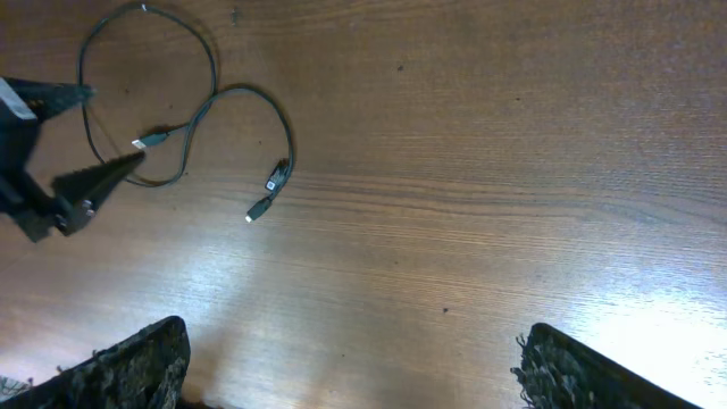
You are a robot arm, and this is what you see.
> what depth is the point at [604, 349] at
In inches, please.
12.7
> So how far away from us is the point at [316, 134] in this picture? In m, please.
0.364
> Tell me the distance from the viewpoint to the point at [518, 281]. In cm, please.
33.2
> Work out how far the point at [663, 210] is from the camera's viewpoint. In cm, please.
28.0
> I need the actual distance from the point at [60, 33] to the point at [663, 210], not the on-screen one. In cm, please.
65.8
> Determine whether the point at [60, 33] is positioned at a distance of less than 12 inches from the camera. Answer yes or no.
No.
